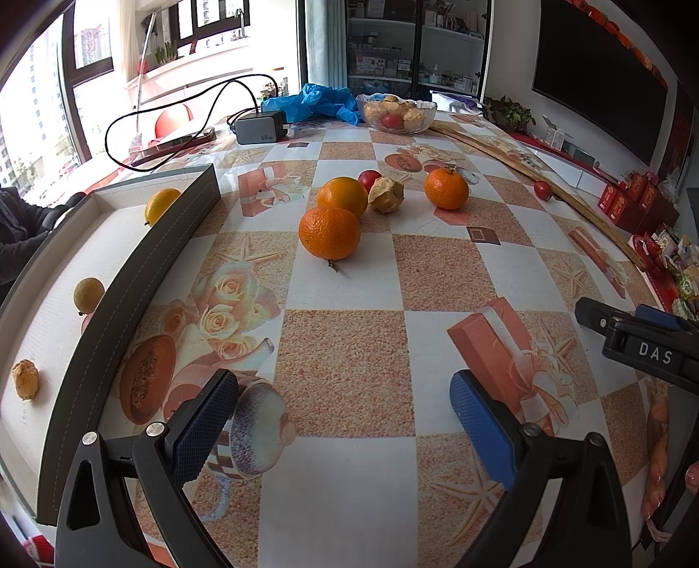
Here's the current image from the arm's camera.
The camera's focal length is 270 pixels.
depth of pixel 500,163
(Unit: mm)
roughly 292 millimeters
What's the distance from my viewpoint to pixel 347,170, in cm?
roughly 24.1 centimeters
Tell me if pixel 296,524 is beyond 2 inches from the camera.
yes
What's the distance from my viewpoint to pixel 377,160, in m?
roughly 0.260 meters
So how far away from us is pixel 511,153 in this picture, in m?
roughly 0.324 meters
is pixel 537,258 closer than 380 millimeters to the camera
yes
